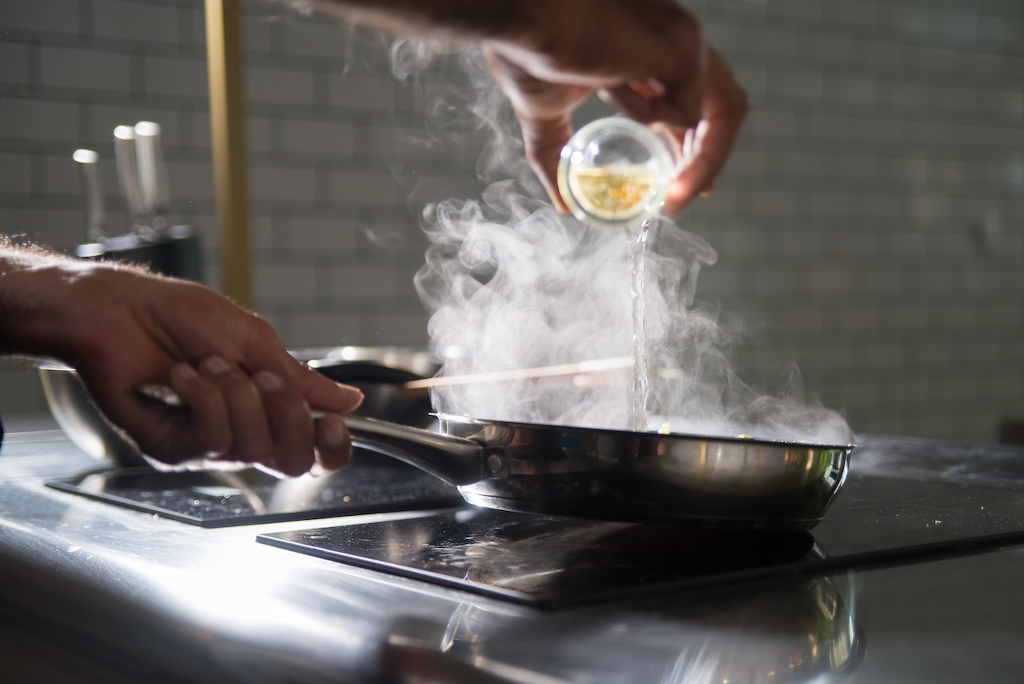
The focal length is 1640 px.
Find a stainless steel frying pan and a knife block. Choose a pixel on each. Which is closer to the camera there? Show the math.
Stainless steel frying pan: at (620, 472), depth ≈ 102.7 cm
Knife block: at (153, 252), depth ≈ 171.4 cm
Depths: 102.7 < 171.4
Closer to the camera: stainless steel frying pan
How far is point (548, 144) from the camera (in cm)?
146.4
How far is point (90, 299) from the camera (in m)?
1.02
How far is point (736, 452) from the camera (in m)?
1.02
